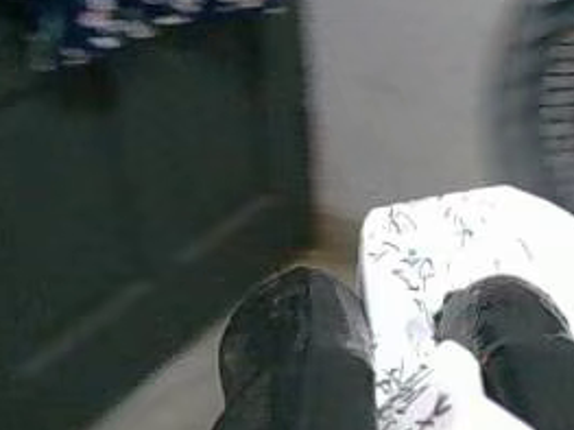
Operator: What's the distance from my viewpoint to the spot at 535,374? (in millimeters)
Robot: ~70 mm
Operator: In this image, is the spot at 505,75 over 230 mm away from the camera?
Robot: yes
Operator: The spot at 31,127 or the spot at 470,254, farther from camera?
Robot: the spot at 31,127
